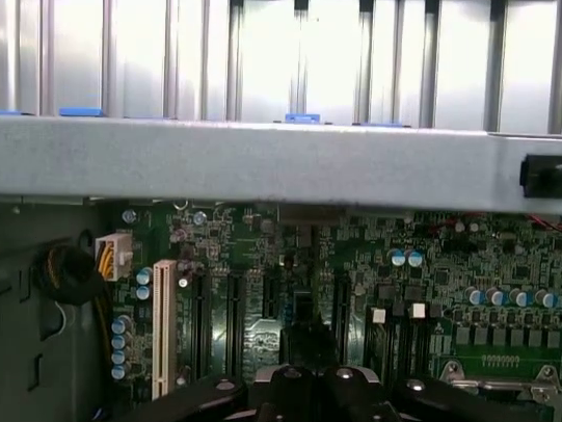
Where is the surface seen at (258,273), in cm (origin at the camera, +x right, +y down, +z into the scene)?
(-1.3, 3.6, 23.8)

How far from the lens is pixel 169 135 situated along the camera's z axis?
8.5 centimetres

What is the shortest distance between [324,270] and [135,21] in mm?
188

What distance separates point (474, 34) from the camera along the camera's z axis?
244 millimetres

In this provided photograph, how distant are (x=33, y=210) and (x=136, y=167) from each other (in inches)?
4.77

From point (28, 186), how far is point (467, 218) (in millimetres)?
214

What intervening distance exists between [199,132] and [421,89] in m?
0.199

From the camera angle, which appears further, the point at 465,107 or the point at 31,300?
the point at 465,107

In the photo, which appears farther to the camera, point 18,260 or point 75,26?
point 75,26

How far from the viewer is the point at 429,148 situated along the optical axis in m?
0.084

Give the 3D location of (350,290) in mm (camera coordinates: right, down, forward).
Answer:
(40, 45, 233)

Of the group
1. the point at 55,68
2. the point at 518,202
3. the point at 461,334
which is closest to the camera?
the point at 518,202

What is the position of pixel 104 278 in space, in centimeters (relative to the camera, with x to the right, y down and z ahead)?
(-9.0, 3.4, 20.9)

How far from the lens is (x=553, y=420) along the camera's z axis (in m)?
0.237

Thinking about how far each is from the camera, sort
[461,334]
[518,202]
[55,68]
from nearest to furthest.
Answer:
[518,202] < [461,334] < [55,68]

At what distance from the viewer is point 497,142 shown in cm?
8.4

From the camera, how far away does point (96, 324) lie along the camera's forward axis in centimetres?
23.8

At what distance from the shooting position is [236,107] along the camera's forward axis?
0.249 m

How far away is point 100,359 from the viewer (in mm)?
242

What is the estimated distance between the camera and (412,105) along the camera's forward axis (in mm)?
247

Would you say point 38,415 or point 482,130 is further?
point 482,130

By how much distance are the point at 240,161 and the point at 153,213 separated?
0.166 metres

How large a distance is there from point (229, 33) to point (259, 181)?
0.631 feet
